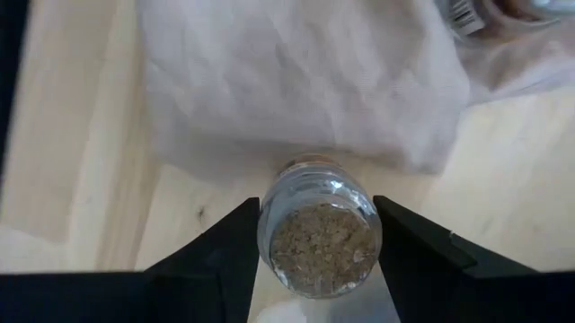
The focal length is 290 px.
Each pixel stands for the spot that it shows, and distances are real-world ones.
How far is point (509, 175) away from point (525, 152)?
13 millimetres

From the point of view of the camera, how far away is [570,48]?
126mm

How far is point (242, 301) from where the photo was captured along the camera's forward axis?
0.078 metres

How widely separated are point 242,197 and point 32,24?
149 mm

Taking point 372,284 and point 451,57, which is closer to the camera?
point 451,57

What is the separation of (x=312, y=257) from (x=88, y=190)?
0.513 feet

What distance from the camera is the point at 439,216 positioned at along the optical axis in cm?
15.4

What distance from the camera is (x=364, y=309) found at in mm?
164

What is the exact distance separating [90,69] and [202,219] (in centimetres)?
10.4

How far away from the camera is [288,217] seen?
0.079 meters

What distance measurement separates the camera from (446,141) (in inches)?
5.19

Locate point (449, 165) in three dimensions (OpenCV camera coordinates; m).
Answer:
(0.085, 0.003, 0.150)

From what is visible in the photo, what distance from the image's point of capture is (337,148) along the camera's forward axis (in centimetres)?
12.6

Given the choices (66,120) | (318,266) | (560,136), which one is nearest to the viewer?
(318,266)

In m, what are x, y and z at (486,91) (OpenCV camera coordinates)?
(0.090, -0.031, 0.130)

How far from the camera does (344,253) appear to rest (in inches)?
3.14

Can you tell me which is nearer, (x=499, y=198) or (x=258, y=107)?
(x=258, y=107)
